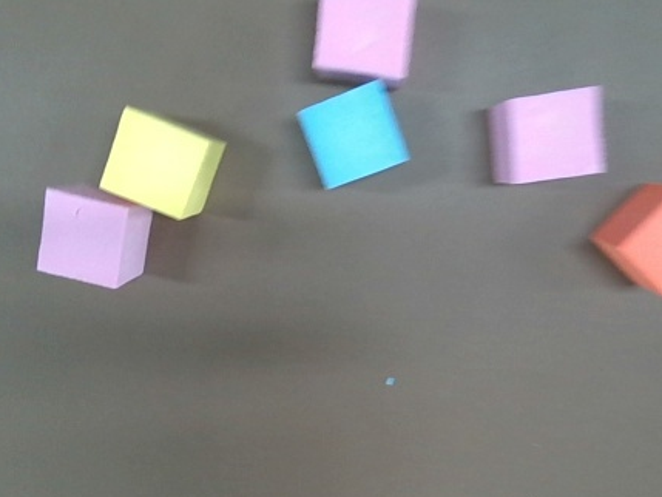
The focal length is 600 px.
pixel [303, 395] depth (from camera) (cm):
51.9
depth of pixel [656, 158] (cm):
47.3
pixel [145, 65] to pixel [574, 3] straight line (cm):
33.6
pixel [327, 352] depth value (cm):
51.2
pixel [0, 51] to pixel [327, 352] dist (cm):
35.2
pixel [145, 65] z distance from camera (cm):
48.9
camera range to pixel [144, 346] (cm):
52.2
